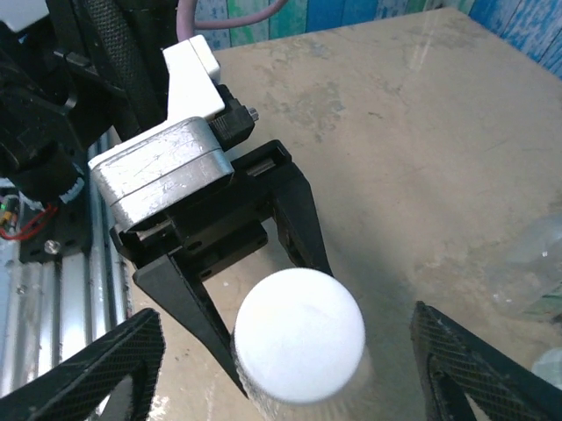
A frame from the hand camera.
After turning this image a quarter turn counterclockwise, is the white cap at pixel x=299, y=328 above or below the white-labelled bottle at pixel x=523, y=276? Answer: below
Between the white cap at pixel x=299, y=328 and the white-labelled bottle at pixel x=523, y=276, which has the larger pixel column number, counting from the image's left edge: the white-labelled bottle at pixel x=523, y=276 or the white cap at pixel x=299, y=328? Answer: the white-labelled bottle
